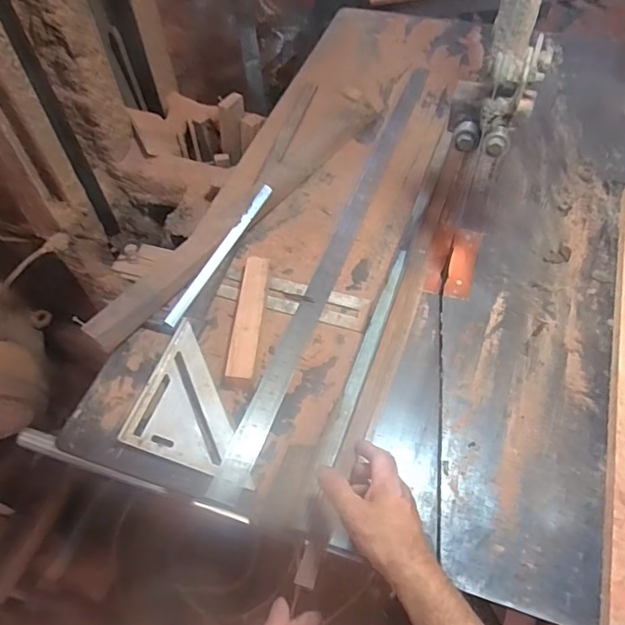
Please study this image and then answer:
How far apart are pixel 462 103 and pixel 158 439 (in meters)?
0.579

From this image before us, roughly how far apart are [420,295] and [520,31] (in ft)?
1.241

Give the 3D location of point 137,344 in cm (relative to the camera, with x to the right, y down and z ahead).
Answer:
(-25.7, 4.7, 74.3)

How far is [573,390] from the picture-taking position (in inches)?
26.36

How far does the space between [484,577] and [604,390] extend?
0.981 feet

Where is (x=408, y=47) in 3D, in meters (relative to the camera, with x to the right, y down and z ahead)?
(0.232, -0.637, 1.214)

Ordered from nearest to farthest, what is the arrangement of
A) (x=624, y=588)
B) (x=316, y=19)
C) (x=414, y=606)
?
(x=414, y=606) < (x=624, y=588) < (x=316, y=19)

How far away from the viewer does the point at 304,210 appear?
2.942 ft

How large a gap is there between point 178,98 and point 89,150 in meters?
0.245

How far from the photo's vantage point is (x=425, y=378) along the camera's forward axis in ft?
2.275

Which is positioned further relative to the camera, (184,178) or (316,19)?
(316,19)

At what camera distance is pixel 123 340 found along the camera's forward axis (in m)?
0.736

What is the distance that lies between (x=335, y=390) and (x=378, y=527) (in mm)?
246

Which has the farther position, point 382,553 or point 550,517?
point 550,517

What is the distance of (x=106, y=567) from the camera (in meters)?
1.265

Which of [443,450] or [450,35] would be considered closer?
[443,450]

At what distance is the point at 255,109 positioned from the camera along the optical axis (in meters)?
1.105

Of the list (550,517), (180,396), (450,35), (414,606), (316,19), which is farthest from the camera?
(316,19)

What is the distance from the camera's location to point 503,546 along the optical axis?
564mm

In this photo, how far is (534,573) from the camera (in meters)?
0.543

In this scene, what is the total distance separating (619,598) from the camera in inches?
19.95

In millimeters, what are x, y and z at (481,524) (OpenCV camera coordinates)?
(197, 247, 580)

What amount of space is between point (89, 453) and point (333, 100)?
0.833 metres
